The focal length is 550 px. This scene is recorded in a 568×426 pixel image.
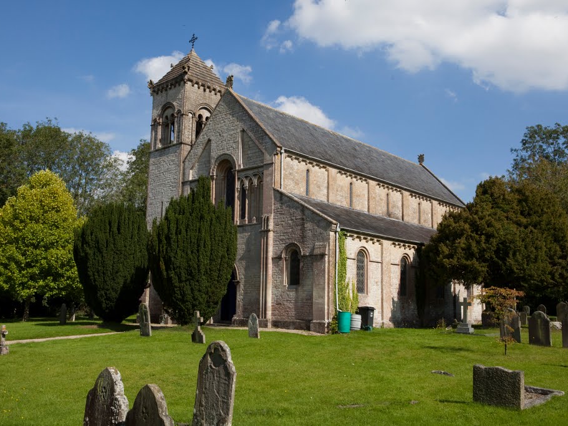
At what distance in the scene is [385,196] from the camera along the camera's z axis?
121 ft

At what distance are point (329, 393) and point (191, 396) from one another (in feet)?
9.98

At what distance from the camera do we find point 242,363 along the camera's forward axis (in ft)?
51.9

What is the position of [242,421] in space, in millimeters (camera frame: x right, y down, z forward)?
(-733, 3705, 9747)

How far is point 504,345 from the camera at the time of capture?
1926cm

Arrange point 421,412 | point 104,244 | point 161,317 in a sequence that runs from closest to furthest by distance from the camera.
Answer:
point 421,412, point 104,244, point 161,317

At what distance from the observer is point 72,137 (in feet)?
180

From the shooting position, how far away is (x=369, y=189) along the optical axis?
3535 cm

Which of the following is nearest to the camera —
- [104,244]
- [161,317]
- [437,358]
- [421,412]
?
[421,412]

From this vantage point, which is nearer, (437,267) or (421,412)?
(421,412)

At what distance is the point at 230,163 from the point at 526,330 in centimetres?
1796

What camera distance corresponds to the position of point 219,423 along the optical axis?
859 cm

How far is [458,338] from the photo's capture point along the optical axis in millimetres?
22402

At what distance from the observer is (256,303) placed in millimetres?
28387

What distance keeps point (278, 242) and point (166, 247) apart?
593 centimetres

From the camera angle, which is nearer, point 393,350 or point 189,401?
point 189,401

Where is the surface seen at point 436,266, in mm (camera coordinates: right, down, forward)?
(8146, 2838, 29514)

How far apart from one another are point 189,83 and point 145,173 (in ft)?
72.7

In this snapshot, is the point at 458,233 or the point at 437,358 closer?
the point at 437,358

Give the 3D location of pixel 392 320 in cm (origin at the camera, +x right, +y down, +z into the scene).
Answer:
(583, 580, 2960)

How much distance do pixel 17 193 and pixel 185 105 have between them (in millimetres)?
16113

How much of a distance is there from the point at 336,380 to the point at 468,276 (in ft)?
54.4

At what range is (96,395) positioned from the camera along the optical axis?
8.08 m
